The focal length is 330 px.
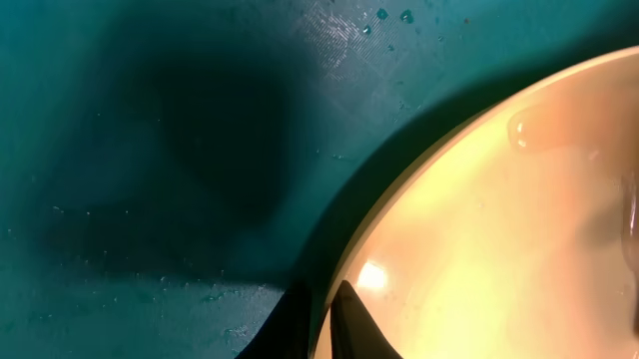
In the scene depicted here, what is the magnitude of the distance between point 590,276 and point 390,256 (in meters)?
0.080

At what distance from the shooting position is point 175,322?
0.098 m

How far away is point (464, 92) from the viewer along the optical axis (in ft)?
0.296

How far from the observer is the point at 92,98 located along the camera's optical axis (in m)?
0.077

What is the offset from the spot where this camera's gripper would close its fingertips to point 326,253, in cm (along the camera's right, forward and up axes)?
(0.3, 0.4, 1.1)

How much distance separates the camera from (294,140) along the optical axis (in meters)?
0.087

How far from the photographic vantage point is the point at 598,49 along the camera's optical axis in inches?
3.64

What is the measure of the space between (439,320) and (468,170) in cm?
5.3

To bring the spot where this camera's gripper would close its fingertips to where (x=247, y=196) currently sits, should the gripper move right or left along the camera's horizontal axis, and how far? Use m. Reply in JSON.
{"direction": "left", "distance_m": 0.020}

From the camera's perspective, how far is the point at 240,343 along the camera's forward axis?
104 mm

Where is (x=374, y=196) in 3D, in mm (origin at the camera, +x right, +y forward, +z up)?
(16, 96, -5)

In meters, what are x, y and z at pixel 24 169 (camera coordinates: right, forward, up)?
(-0.073, 0.079, 0.003)

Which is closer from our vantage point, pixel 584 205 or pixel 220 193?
pixel 220 193

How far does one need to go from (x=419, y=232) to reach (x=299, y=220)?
1.49 inches

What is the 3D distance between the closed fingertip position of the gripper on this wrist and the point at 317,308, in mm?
11

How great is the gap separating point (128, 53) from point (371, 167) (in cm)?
6.7

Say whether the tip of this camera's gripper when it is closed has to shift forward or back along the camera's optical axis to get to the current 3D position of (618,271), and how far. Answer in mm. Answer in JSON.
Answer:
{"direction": "forward", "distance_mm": 24}

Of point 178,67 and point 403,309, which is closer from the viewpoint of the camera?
point 178,67

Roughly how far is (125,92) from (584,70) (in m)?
0.125

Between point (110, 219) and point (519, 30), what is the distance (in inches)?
4.79

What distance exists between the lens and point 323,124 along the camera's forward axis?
87mm

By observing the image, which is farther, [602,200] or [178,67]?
[602,200]

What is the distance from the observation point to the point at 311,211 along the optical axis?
0.308 ft

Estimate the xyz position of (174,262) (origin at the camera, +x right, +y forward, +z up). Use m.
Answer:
(-0.042, 0.092, -0.023)

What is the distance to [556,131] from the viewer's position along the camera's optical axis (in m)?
0.098
